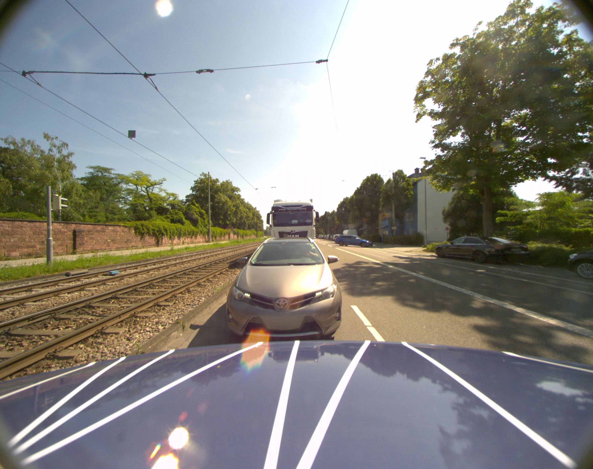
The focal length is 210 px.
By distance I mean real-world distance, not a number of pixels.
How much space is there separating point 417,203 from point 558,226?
678 inches

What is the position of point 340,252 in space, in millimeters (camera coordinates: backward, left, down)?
(-18053, -3684, 1347)

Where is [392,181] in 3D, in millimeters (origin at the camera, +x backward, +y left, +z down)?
(-31710, -14359, -8340)

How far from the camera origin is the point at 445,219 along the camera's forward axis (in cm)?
2182

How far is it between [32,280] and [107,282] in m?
2.00

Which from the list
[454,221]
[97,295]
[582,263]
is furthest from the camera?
[454,221]

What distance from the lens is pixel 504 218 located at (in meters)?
15.7

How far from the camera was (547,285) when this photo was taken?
6802 mm

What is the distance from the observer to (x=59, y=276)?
302 inches

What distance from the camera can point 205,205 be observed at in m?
47.8

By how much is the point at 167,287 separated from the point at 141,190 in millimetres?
41775

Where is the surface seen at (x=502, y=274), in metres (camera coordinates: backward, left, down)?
(-8.55, -8.42, 1.55)

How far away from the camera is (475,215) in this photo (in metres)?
18.7

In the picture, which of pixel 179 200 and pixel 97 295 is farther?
pixel 179 200

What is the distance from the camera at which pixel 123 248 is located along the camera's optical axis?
56.4 ft

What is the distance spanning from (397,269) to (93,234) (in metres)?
19.7

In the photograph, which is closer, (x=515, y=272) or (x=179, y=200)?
(x=515, y=272)

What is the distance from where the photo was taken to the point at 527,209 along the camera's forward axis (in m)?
15.9

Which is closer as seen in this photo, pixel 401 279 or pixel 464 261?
pixel 401 279

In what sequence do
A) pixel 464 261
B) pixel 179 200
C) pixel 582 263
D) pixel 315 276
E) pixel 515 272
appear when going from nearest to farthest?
pixel 315 276 < pixel 582 263 < pixel 515 272 < pixel 464 261 < pixel 179 200

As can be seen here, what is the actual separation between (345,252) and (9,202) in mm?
42079

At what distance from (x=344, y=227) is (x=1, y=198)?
72.6 metres

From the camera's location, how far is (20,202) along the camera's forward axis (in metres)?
26.9
